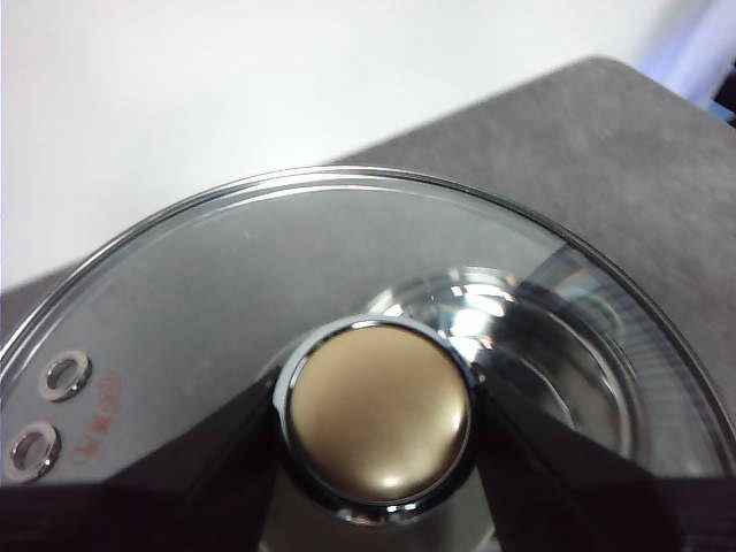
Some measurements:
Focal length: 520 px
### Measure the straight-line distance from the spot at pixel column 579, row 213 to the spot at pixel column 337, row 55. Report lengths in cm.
38 cm

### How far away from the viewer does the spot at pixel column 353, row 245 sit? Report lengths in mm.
202 mm

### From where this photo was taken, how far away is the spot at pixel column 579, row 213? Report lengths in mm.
711 mm

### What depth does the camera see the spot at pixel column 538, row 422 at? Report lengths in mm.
98 mm

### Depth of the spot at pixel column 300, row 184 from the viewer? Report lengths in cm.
21 cm

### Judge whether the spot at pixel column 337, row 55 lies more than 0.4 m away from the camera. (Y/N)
Y

